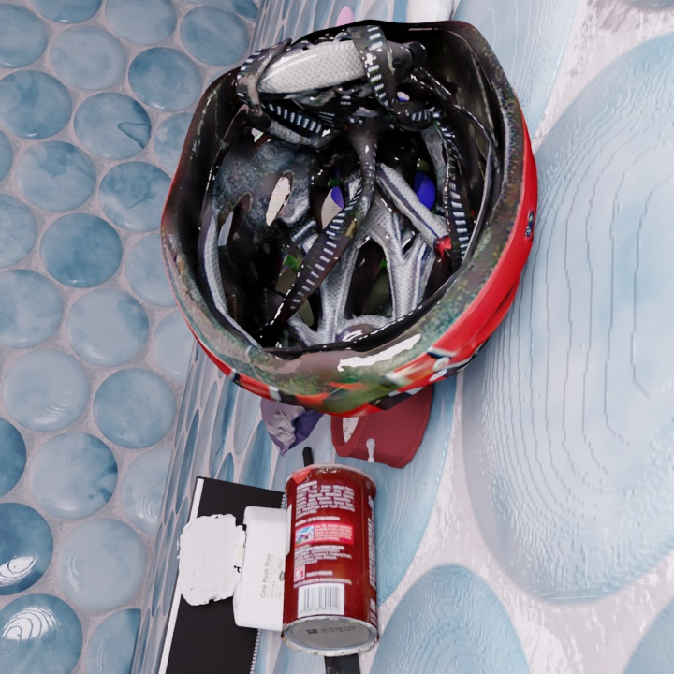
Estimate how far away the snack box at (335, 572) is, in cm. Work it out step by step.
Endpoints: (329, 464), (329, 657)
Real size ≈ 14.2 cm
Size in the image = 657 - 464 = 193 px
Focal length ≈ 860 px
Distance = focal length · real size / size in the image = 860 · 14.2 / 193 = 63.3 cm
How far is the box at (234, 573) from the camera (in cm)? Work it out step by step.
Endpoints: (251, 506), (251, 628)
Real size ≈ 12.0 cm
Size in the image = 628 - 506 = 122 px
Distance = focal length · real size / size in the image = 860 · 12.0 / 122 = 84.6 cm
